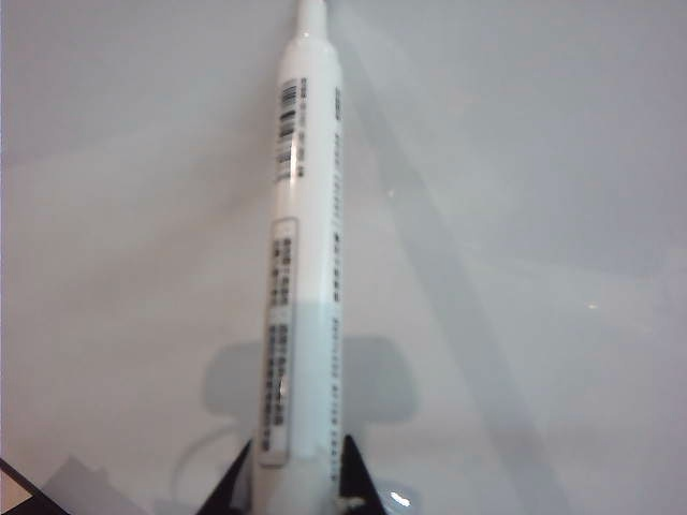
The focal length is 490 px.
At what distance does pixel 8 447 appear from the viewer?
377 millimetres

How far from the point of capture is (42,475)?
1.203 ft

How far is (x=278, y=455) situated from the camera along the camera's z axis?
3.39 inches

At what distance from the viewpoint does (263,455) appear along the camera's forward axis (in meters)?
0.087

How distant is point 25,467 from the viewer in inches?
14.75

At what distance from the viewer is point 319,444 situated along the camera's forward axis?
0.089 m

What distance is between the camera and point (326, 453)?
8.8cm
